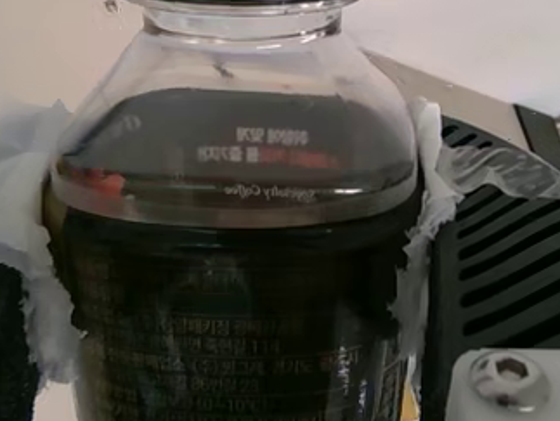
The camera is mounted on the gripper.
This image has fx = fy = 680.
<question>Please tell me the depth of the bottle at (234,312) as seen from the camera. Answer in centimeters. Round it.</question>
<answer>approximately 9 centimetres</answer>
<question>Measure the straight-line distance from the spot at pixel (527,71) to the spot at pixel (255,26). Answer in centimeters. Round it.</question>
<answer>approximately 133 centimetres</answer>
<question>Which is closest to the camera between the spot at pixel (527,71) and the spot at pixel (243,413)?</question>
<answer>the spot at pixel (243,413)</answer>
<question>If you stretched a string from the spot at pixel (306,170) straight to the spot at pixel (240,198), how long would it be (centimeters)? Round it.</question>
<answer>approximately 1 centimetre</answer>
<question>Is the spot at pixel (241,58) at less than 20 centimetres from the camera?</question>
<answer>yes</answer>
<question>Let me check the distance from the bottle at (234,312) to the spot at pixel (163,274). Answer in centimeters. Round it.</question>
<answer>approximately 1 centimetre</answer>
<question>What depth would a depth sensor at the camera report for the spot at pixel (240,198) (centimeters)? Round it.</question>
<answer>approximately 9 centimetres</answer>
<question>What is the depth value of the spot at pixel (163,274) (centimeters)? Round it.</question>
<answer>approximately 9 centimetres</answer>
